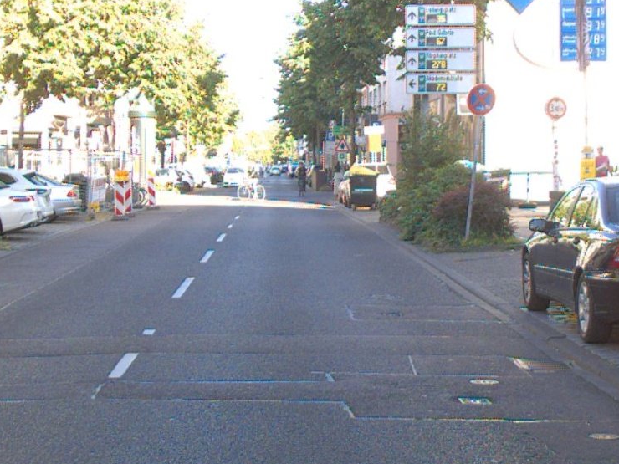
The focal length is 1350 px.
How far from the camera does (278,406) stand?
8.85 m

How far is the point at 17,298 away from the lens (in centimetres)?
1640

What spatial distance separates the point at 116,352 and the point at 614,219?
4373 mm

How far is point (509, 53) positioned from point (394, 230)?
1780 cm

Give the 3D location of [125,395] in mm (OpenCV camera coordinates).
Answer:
(-1243, 1058, 9229)

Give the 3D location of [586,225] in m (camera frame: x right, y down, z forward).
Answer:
(2.58, -0.06, 12.55)

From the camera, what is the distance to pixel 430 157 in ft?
104

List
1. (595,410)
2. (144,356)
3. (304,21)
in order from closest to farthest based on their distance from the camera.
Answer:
(595,410) → (144,356) → (304,21)

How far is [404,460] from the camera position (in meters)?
7.30

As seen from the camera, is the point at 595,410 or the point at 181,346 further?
the point at 181,346

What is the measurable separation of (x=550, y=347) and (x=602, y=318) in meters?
0.52

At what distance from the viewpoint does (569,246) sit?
13.0 metres

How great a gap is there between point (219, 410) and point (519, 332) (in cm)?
507

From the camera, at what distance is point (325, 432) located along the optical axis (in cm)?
802

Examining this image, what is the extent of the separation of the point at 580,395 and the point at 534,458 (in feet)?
7.14

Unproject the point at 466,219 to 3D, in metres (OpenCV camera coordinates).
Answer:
(2.93, -0.22, 25.28)

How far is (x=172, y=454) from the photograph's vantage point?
729 cm

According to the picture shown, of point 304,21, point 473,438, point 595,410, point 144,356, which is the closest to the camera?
point 473,438

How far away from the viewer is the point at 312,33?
6209cm

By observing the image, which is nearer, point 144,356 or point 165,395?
point 165,395

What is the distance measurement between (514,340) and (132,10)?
1629 inches

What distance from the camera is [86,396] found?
30.2 feet

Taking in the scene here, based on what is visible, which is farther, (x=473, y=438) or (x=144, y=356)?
(x=144, y=356)
